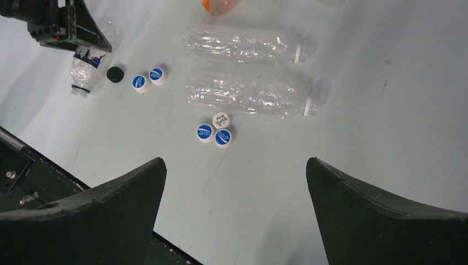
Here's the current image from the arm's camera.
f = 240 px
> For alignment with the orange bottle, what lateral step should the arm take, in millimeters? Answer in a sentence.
The TCP must translate sideways to align with the orange bottle, by 30 millimetres to the left.
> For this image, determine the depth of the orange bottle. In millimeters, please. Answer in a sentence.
The photo places the orange bottle at a depth of 450 millimetres.
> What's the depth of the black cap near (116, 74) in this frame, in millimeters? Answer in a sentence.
From the lens, the black cap near (116, 74) is about 456 millimetres away.
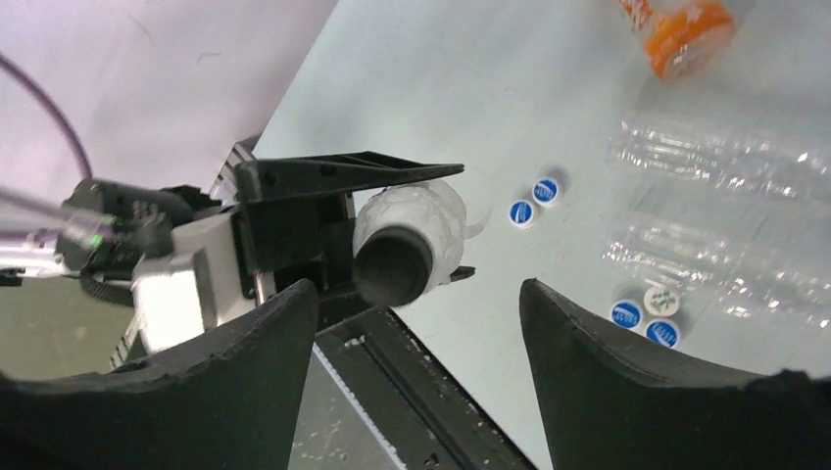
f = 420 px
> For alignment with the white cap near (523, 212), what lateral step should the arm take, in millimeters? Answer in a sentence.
The TCP must translate sideways to align with the white cap near (523, 212), by 116 millimetres to the right.
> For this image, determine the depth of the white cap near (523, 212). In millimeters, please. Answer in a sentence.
The photo places the white cap near (523, 212) at a depth of 465 millimetres.
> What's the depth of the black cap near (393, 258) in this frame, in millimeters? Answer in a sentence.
From the lens, the black cap near (393, 258) is about 162 millimetres away.
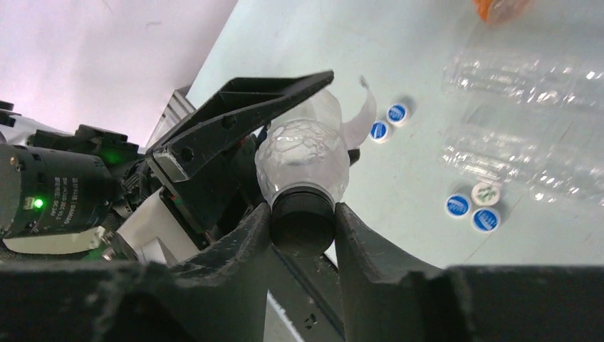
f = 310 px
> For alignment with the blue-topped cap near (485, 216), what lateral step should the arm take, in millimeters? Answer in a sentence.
The TCP must translate sideways to align with the blue-topped cap near (485, 216), by 209 millimetres to the right.
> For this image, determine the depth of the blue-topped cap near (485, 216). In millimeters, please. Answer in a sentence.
The photo places the blue-topped cap near (485, 216) at a depth of 351 millimetres.
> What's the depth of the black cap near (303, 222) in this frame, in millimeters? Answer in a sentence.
From the lens, the black cap near (303, 222) is about 132 millimetres away.
